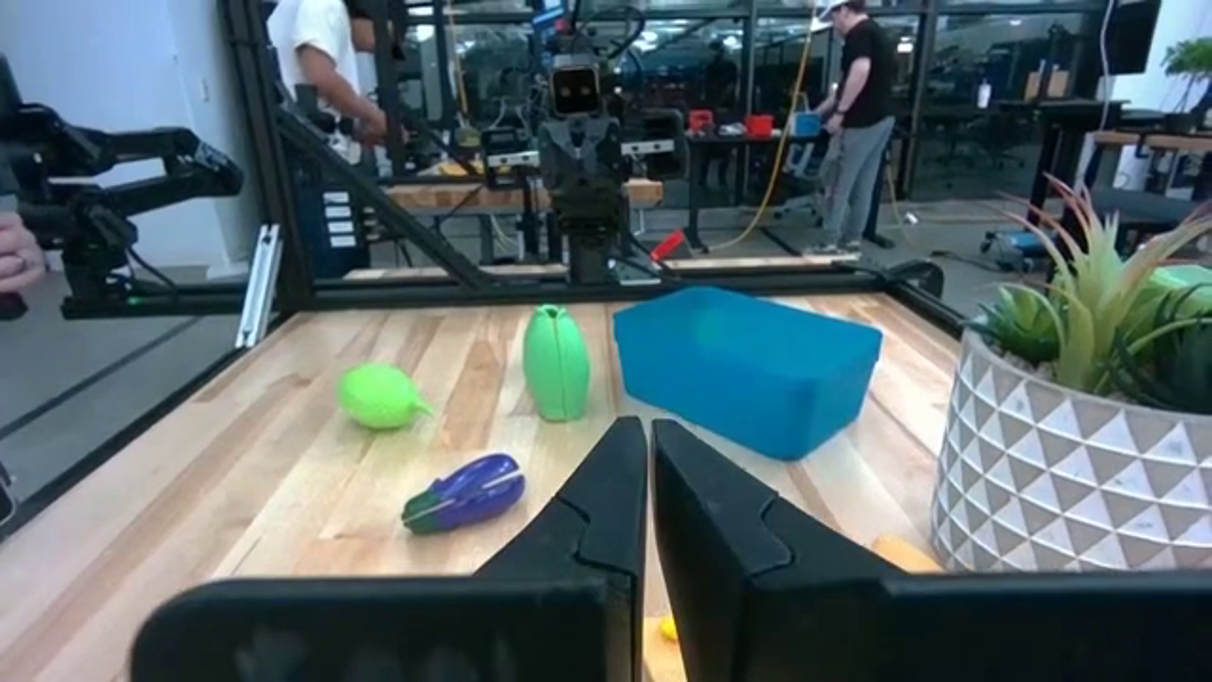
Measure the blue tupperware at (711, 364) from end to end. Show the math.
Actual size: about 19.5 cm
Edges: (616, 340), (862, 402)
Size in pixels = sqrt((862 - 616)^2 + (402 - 340)^2) = 254 px
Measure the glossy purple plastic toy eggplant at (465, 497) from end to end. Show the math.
Actual size: about 7.2 cm
Edges: (408, 527), (519, 471)
Size in pixels = sqrt((519 - 408)^2 + (527 - 471)^2) = 124 px
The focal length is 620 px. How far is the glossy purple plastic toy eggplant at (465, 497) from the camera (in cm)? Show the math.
Depth = focal length * actual size / size in pixels = 620 * 7.2 / 124 = 36.0 cm
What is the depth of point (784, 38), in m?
4.44
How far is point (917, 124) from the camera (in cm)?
475.7
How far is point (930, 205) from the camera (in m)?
5.11
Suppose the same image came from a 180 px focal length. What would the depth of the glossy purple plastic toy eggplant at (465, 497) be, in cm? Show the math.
Depth = focal length * actual size / size in pixels = 180 * 7.2 / 124 = 10.5 cm
